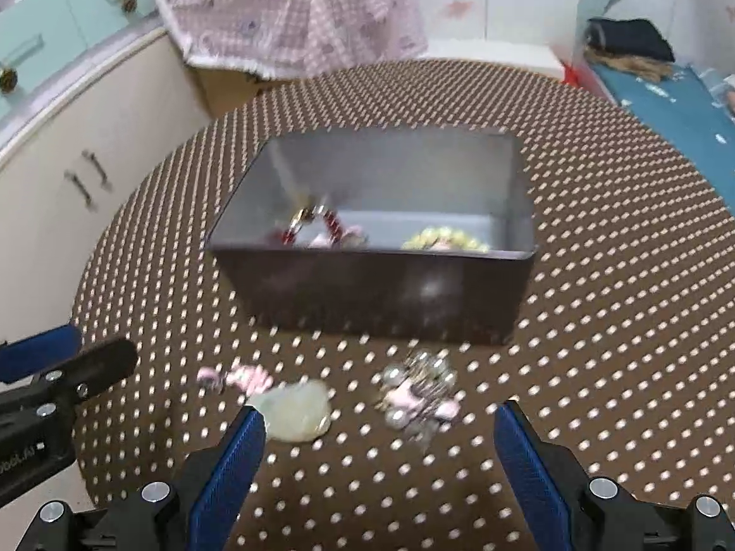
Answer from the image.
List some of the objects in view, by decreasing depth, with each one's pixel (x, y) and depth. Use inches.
folded black clothing: [639, 37], 34.4 in
red beaded bracelet: [288, 236], 9.7 in
gray metal box: [394, 184], 9.2 in
yellow beaded bracelet: [444, 238], 9.0 in
pale green stone: [296, 412], 7.0 in

